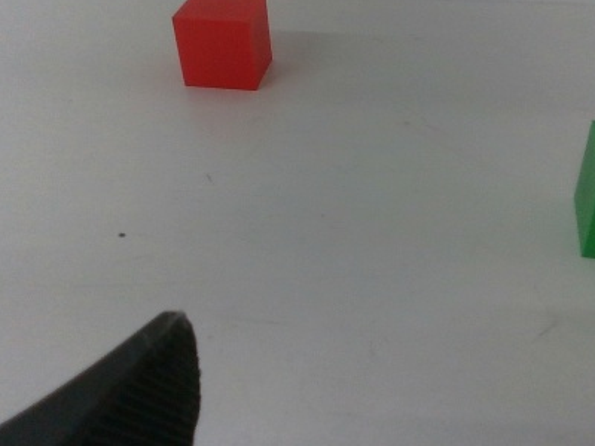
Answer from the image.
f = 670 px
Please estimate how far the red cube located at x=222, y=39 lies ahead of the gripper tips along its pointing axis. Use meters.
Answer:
0.359 m
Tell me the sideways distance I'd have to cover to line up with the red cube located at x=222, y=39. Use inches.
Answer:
4.2 in left
